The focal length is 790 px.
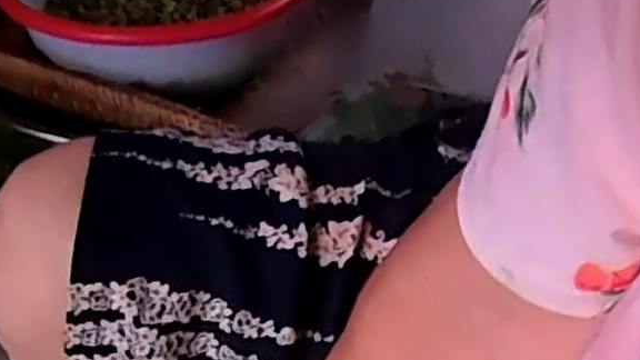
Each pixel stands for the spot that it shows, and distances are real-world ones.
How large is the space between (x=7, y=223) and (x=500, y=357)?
0.212 m

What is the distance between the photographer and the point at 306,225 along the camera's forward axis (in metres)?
0.343

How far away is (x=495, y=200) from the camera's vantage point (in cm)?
26.9

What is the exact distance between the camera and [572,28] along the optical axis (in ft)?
0.781

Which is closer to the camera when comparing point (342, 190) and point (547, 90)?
point (547, 90)

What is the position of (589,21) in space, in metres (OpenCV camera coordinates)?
(0.075, -0.044, 0.232)

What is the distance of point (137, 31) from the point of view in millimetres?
739

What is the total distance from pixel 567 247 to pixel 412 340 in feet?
0.239

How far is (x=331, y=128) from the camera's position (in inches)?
42.15

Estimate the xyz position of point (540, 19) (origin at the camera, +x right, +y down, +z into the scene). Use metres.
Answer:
(0.067, -0.049, 0.254)

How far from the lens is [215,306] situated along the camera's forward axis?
1.107 ft

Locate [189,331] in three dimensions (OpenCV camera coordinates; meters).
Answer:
(-0.058, 0.067, 0.340)

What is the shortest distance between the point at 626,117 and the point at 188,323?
0.195m

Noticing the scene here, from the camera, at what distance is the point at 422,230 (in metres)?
0.313

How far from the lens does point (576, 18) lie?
23.7 cm

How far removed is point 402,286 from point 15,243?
0.545 feet

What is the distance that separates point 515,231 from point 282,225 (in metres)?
0.108

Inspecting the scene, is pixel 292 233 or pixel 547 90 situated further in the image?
pixel 292 233

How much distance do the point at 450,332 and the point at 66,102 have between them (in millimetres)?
623

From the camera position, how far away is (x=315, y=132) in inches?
41.82
